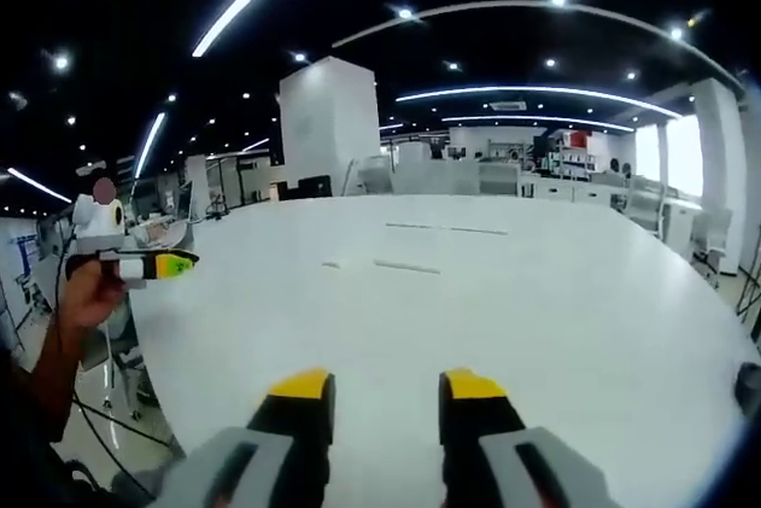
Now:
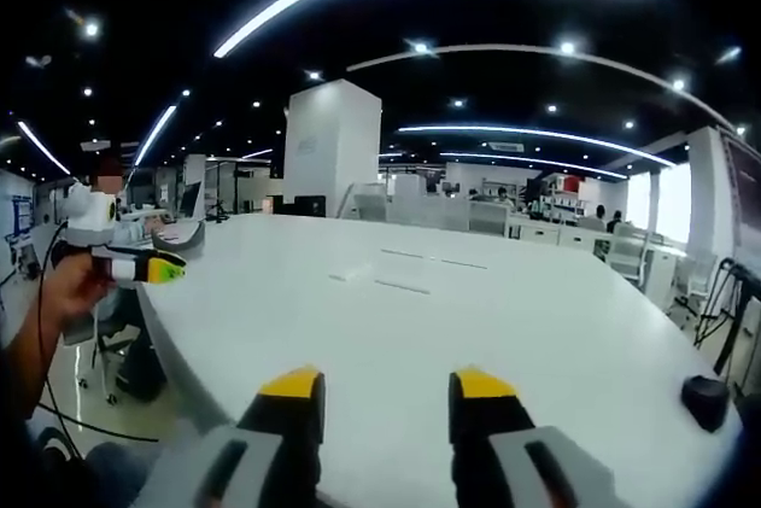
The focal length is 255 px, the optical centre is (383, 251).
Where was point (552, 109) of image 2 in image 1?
[551, 64]
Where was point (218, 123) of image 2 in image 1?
[211, 121]
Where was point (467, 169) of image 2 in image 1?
[471, 132]
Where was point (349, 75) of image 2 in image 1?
[336, 51]
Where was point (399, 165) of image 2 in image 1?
[402, 136]
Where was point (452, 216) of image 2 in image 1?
[461, 180]
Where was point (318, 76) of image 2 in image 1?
[304, 58]
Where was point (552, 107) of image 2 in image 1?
[551, 62]
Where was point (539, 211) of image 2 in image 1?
[549, 169]
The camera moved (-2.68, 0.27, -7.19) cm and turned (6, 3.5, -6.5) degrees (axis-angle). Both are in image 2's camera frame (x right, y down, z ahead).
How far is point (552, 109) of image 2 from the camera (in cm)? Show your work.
Same point in image 1: (551, 64)
Lens distortion: too large to triangulate
Depth by eye ~ 308.2 cm
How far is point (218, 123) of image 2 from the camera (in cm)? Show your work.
Same point in image 1: (211, 121)
Lens distortion: too large to triangulate
Depth by eye ~ 392.7 cm
